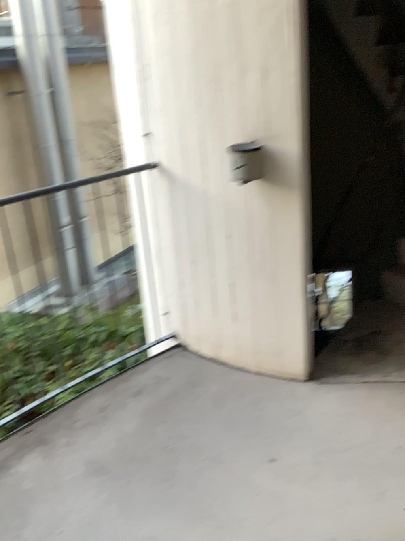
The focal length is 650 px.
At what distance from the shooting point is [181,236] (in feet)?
11.2

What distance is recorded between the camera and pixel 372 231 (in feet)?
13.2

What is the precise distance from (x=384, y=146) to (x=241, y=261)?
1.35m

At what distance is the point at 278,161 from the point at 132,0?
1.16 m

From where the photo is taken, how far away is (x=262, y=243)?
3044 mm

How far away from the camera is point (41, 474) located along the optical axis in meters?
2.56

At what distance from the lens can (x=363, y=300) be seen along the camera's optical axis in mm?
4135

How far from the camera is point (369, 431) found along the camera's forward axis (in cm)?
268

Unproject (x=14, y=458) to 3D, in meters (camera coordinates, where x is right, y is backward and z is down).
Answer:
(-0.78, -2.68, 0.78)

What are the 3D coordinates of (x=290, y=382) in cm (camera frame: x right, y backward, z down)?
(43, -313, 55)

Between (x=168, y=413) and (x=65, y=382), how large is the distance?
557mm

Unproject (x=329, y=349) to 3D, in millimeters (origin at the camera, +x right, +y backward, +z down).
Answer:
(684, -3460, 425)

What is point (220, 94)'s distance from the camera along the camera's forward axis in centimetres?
296

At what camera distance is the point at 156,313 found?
12.8 ft

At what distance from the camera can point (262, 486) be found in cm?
239

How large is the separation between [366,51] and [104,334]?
2593mm

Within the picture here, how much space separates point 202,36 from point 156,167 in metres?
0.76

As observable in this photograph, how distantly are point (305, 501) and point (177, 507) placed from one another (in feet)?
1.51
